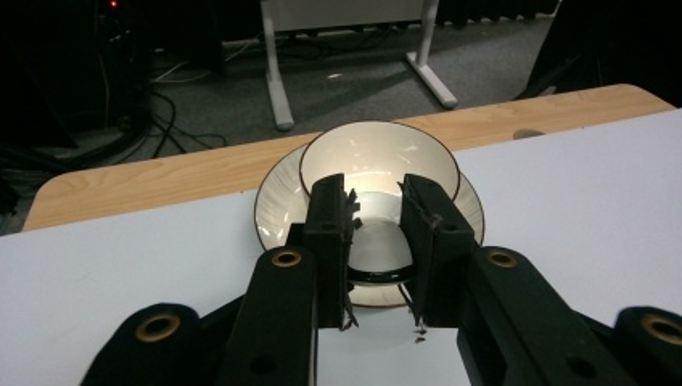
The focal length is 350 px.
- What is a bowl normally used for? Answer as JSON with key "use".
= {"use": "holding food"}
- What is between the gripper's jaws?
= A pale, dark-rimmed object
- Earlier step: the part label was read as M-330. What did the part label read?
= The part label read M-330.
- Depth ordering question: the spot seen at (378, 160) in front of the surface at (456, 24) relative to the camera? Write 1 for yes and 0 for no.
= 1
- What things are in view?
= Gripper, bowl, plate, table, cables, white stand legs
